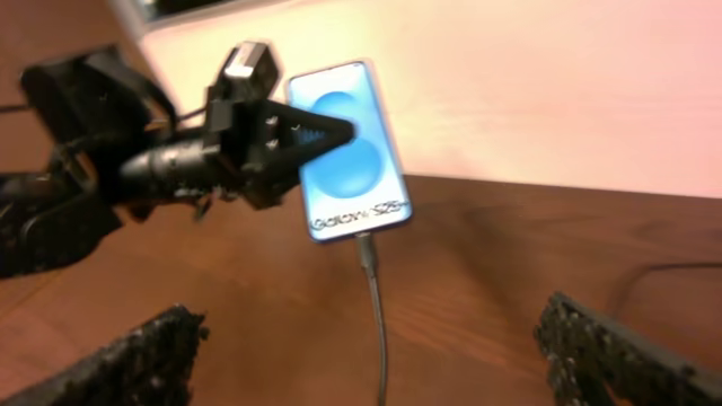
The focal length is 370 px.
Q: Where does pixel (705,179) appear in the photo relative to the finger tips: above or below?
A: above
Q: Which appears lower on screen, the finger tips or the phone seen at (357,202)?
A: the finger tips
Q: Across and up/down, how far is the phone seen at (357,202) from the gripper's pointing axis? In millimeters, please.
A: left by 1 mm and down by 39 mm
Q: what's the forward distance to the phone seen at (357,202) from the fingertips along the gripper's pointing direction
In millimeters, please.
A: 168 mm
